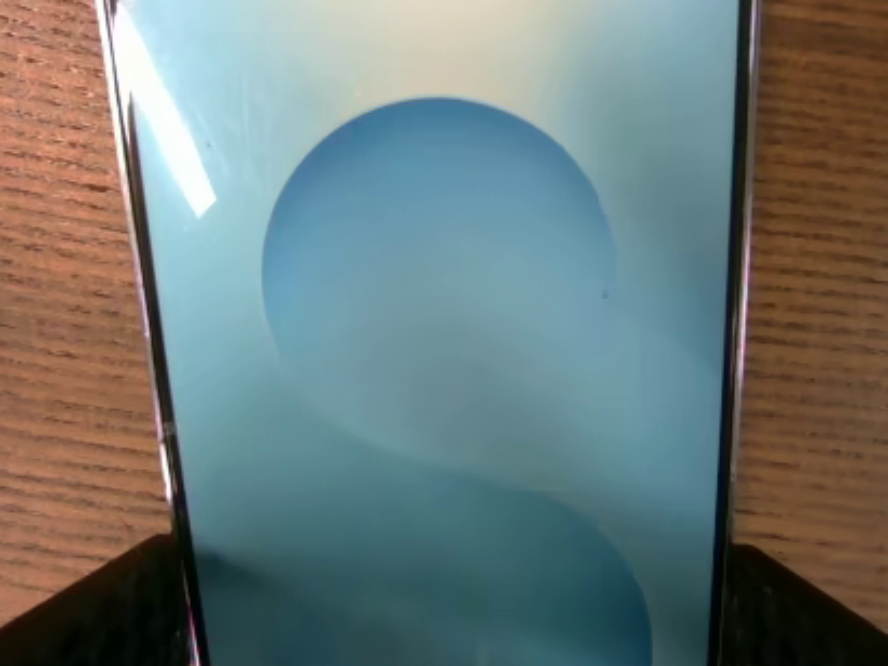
Give the sideways, vertical and forward/back distances from the fingertips to the phone at pixel (433, 117).
[1] left 0.1 inches, down 2.3 inches, forward 0.3 inches
[2] left 0.1 inches, up 2.3 inches, forward 0.3 inches
=> 2
